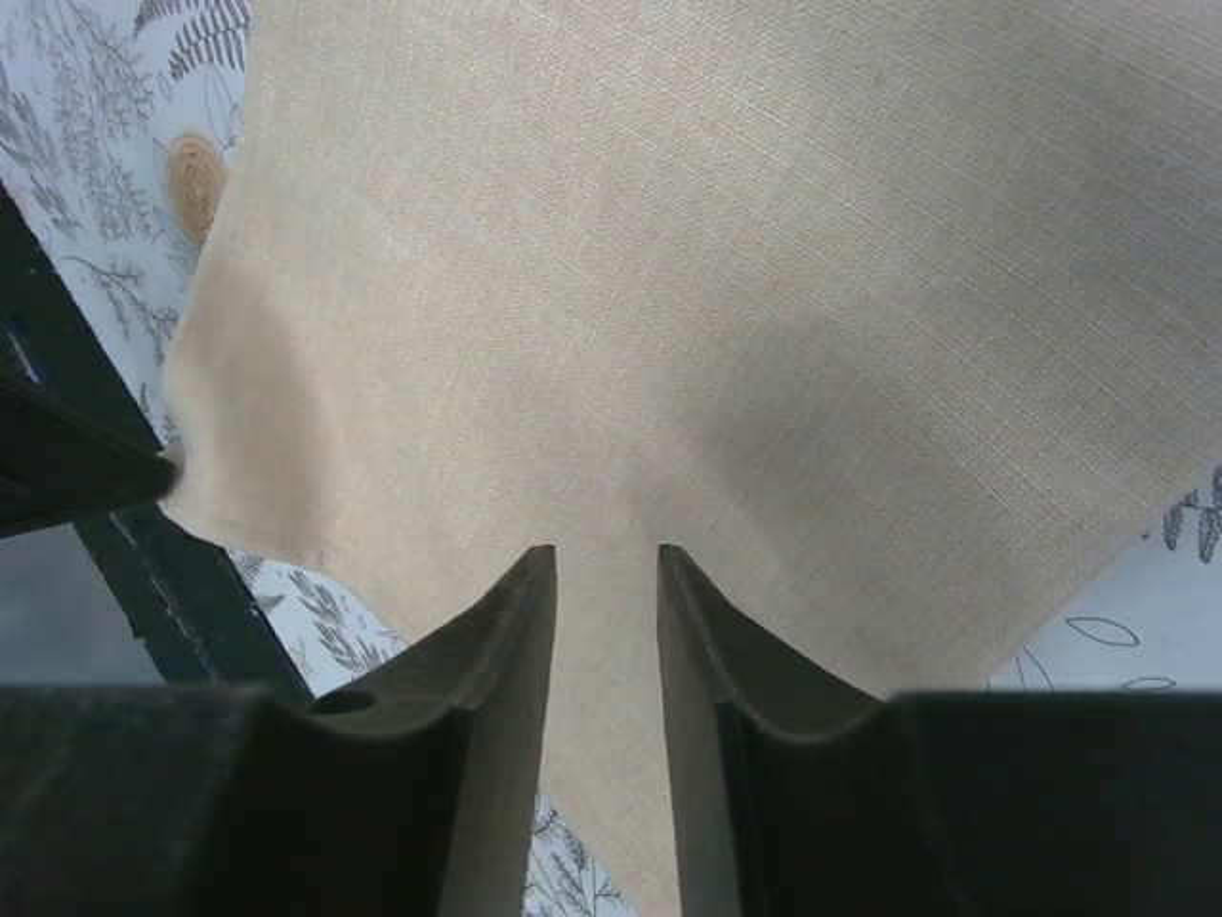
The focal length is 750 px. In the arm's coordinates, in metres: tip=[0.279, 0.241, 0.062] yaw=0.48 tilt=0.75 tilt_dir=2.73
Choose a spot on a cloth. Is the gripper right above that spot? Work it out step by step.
Cloth: pixel (825, 297)
Where the gripper would land: (701, 493)
Gap right in the image ≈ 0.028 m
Gap up in the image ≈ 0.050 m
Image right, in the arm's axes = (cos(yaw), sin(yaw)) = (cos(0.48), sin(0.48)) = (0.887, 0.462)
Image up, in the arm's axes = (-sin(yaw), cos(yaw)) = (-0.462, 0.887)
Move = gap right * image right + gap up * image up = 0.028 * (0.887, 0.462) + 0.050 * (-0.462, 0.887) = (0.002, 0.057) m
New position = tip + move = (0.279, 0.241) + (0.002, 0.057) = (0.281, 0.298) m
Length of the move = sqrt(0.002^2 + 0.057^2) = 0.057 m
Lined up (within 0.02 m)? 0.057 >= 0.02, so no
